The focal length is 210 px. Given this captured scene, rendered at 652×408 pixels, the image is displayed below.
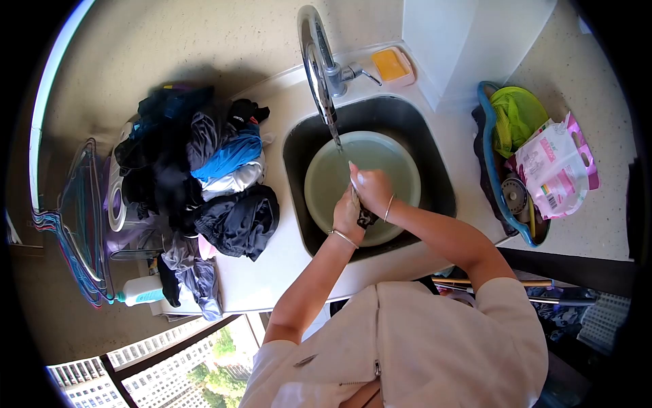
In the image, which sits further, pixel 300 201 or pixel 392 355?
pixel 300 201

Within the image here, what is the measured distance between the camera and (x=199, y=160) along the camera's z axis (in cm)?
36.3

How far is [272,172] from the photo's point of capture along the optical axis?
0.503 metres

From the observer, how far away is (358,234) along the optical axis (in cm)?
36.7

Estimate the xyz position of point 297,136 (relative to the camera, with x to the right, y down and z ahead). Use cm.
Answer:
(-8.2, -21.7, 59.0)

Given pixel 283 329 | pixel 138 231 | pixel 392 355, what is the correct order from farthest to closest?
pixel 138 231, pixel 283 329, pixel 392 355

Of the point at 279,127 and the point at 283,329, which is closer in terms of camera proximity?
the point at 283,329

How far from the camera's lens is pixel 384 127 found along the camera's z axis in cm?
58.2

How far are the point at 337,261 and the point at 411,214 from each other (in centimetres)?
15.3

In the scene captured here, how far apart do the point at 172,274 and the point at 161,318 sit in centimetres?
27.7

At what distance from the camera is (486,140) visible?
0.313m

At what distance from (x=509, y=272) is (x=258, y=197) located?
1.615ft

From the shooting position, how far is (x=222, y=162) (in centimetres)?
39.1

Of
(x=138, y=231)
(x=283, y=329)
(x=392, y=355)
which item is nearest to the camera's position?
(x=392, y=355)

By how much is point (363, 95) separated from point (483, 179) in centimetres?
36.4

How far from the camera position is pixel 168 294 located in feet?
1.601

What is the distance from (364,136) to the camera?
559 millimetres

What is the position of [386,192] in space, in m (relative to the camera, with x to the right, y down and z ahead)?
(0.114, -0.033, 0.371)

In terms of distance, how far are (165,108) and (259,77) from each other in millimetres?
269

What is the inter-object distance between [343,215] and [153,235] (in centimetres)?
62.0

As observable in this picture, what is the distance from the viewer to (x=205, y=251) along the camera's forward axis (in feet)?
1.547

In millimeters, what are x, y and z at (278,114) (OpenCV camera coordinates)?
(-126, -259, 516)
